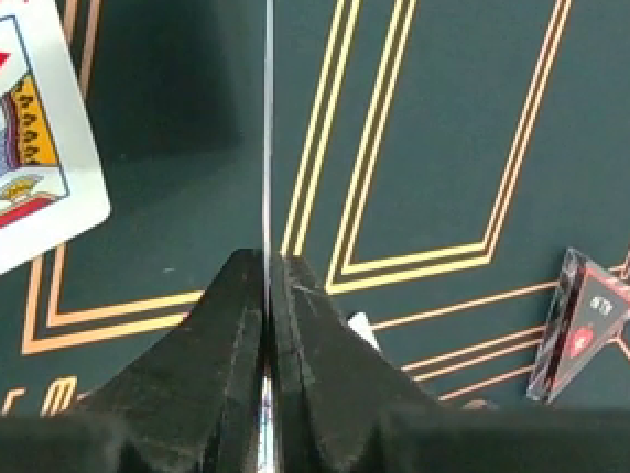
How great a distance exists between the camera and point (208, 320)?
0.109 m

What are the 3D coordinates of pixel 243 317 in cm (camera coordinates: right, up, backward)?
(-0.9, -1.0, -11.2)

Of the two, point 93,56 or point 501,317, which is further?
point 501,317

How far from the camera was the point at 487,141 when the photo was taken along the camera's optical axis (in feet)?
0.903

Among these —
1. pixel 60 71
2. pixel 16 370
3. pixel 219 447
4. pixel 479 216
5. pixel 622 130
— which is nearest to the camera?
pixel 219 447

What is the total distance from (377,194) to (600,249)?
0.148 m

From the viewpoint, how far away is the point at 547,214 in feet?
1.051

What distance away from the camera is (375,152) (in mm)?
243

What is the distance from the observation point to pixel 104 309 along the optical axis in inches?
8.05

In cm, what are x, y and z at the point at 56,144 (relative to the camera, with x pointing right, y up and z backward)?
(-5.3, 1.9, -17.6)

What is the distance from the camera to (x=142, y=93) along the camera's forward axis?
0.604ft

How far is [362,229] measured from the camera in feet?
0.833

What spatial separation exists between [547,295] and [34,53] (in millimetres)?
242

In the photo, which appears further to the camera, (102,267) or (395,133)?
(395,133)

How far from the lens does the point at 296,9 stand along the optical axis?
0.660ft

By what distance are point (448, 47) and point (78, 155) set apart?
0.373ft

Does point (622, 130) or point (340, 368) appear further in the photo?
point (622, 130)

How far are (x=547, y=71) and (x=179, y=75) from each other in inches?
5.55

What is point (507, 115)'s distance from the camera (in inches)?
10.88

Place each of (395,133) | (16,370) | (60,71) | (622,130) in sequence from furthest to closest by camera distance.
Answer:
(622,130) > (395,133) > (16,370) > (60,71)

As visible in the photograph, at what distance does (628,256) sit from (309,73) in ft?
0.727

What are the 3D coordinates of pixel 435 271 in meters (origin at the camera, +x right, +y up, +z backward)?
(0.039, -0.011, -0.288)

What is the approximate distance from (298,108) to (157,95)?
42mm
